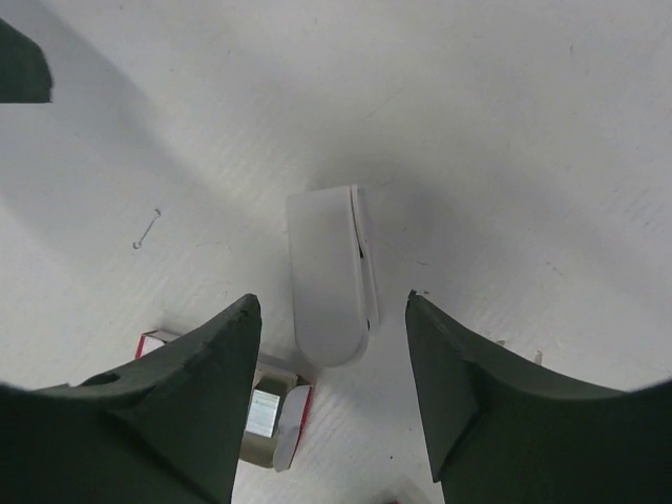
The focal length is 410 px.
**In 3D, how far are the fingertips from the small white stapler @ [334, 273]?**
16 mm, roughly.

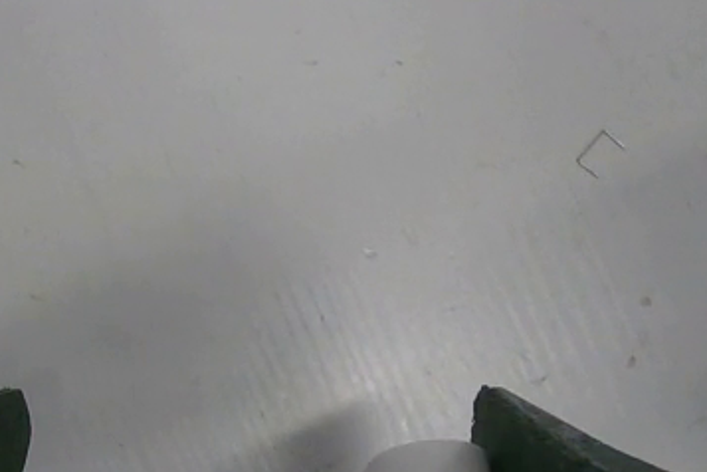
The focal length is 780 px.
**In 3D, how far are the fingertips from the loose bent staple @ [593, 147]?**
130 mm, roughly.

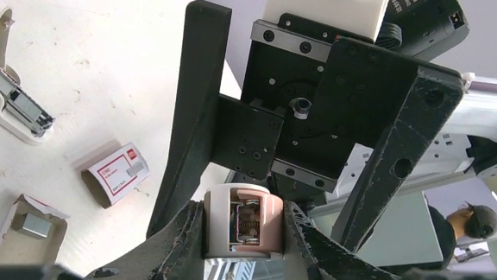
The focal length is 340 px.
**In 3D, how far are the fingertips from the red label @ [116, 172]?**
200 mm, roughly.

